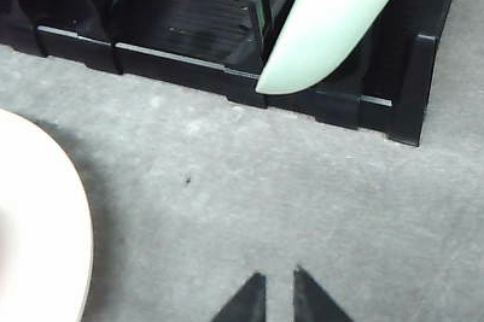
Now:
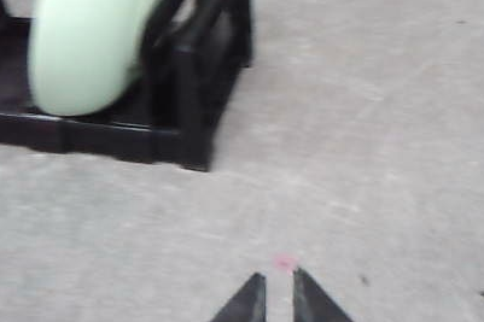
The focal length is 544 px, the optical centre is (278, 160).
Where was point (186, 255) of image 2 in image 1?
[401, 253]
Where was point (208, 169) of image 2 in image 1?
[418, 144]
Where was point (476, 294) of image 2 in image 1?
out of view
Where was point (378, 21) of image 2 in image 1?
out of view
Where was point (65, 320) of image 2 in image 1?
[288, 312]
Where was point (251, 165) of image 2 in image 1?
[468, 143]
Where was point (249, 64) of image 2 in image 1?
out of view
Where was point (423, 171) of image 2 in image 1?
out of view
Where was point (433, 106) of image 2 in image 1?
out of view
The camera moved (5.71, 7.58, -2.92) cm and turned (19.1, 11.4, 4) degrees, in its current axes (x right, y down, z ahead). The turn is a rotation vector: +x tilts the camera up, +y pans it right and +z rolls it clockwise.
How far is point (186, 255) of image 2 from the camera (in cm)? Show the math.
Same point in image 1: (401, 253)
Lens distortion: small
Without the rotation = (401, 253) rotated by (-19.1, -11.4, -4) degrees = (311, 447)
Disparity in y = 447 - 255 = 192 px
Pixels from centre = 447 - 160 = 287 px
Depth = (focal length * move down - pixels from centre * move ahead) / disparity = (544 * 7.58 - 287 * (-2.92)) / 192 = (4123.52 - (-838.04)) / 192 = 4961.56 / 192 = 25.8 cm
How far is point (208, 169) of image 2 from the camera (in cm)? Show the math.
Same point in image 1: (418, 144)
Lens distortion: small
Without the rotation = (418, 144) rotated by (-19.1, -11.4, -4) degrees = (315, 322)
Disparity in y = 322 - 169 = 153 px
Pixels from centre = 322 - 160 = 162 px
Depth = (focal length * move down - pixels from centre * move ahead) / disparity = (544 * 7.58 - 162 * (-2.92)) / 153 = (4123.52 - (-473.04)) / 153 = 4596.56 / 153 = 30.0 cm
